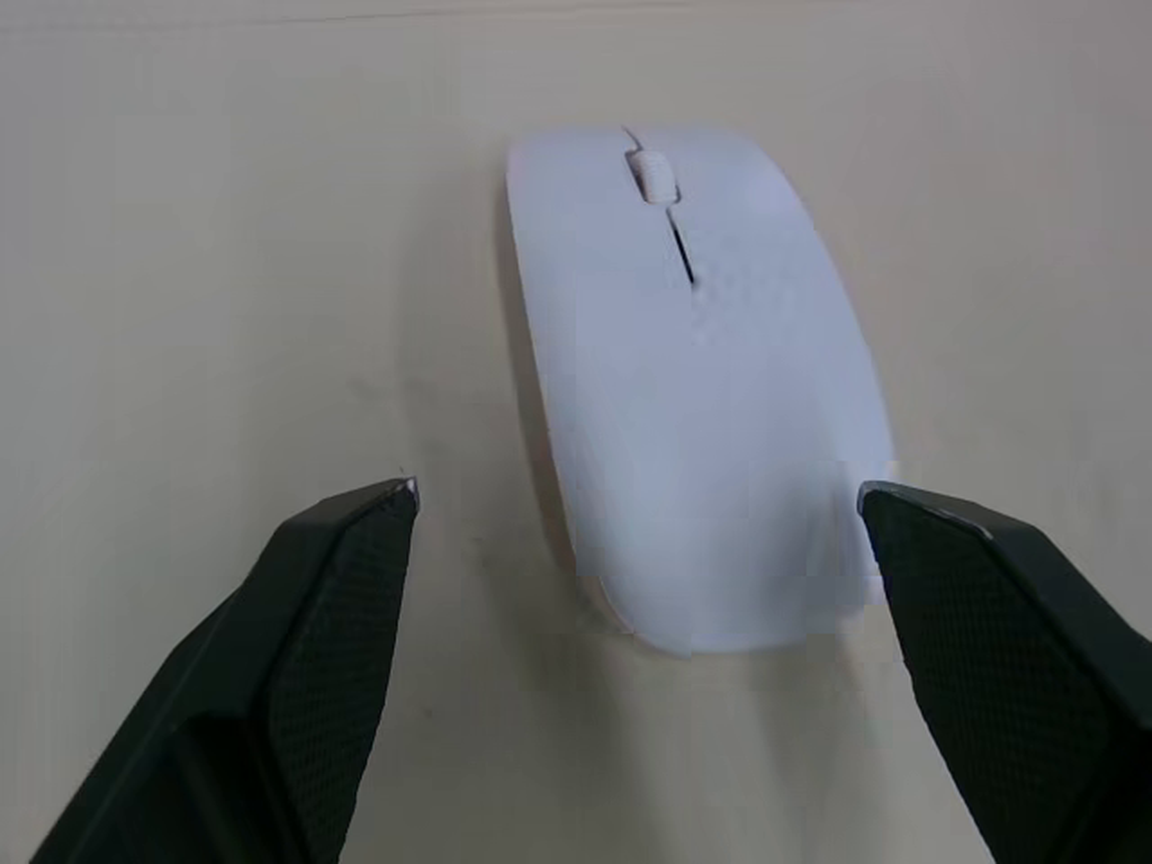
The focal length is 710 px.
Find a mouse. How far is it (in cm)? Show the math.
Position in the image: (717, 418)
Edge pixels: (543, 411), (869, 350)
Span in pixels = sqrt((869 - 543)^2 + (411 - 350)^2) = 332 px
Actual span ≈ 5.3 cm
Depth = focal length * actual span / span in pixels = 710 * 5.3 / 332 = 11.3 cm
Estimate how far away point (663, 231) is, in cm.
12.3
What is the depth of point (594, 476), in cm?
10.3
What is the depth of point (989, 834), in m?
0.070
